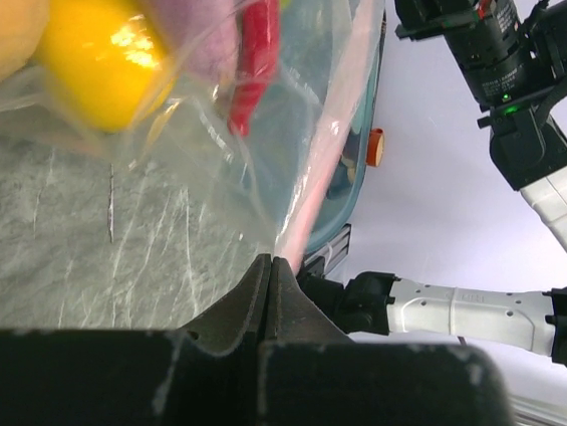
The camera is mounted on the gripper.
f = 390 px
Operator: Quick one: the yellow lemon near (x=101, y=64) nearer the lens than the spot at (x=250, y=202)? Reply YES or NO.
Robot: YES
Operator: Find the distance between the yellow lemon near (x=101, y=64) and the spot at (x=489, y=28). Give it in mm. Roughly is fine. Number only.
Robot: 282
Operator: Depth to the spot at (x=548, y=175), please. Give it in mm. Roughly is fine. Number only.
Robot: 355
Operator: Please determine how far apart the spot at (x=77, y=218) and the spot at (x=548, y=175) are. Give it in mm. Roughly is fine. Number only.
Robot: 389
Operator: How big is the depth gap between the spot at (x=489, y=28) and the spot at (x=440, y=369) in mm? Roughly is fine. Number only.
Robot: 265
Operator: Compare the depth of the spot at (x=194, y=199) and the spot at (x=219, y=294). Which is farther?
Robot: spot at (x=219, y=294)
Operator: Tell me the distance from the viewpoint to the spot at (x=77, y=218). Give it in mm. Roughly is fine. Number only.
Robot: 236
